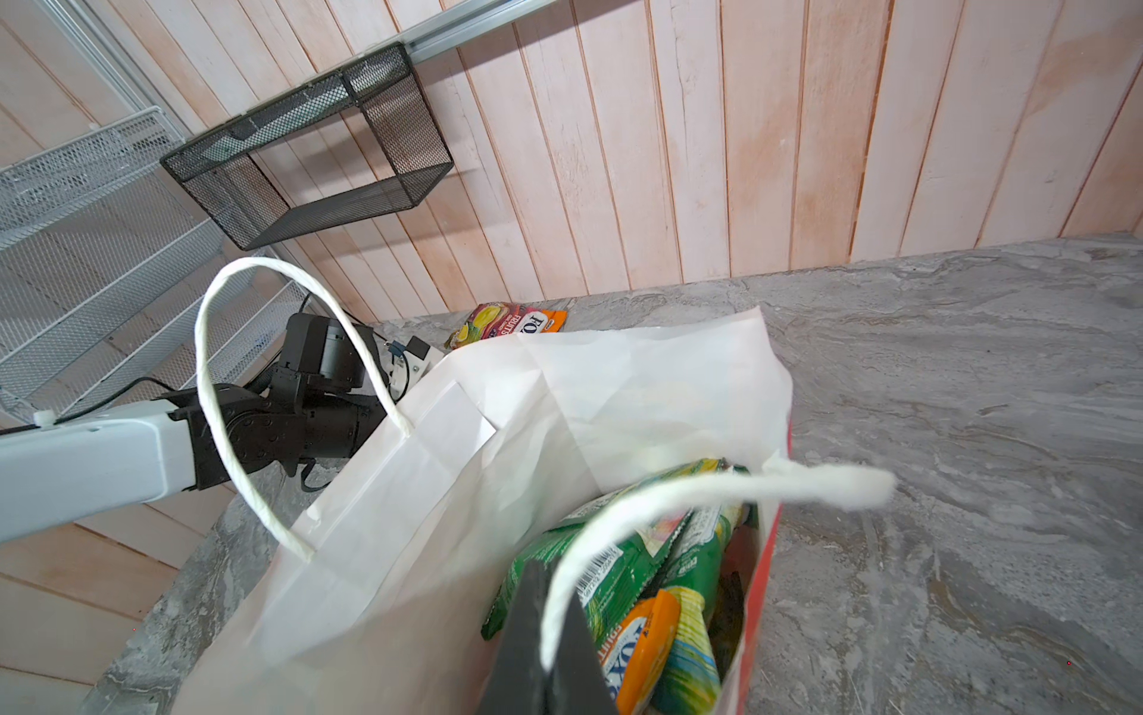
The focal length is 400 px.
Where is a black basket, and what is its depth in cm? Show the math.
Pixel: (240, 180)
Endpoints: (212, 217), (429, 110)
Apparent size = √((429 − 212)² + (217 − 110)²) = 242 px
True size ≈ 34.0 cm
Distance from the camera = focal length × true size ÷ apparent size = 400 × 34.0 ÷ 242 = 56.2 cm
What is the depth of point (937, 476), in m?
0.328
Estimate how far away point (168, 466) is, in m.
0.266
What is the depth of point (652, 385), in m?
0.207
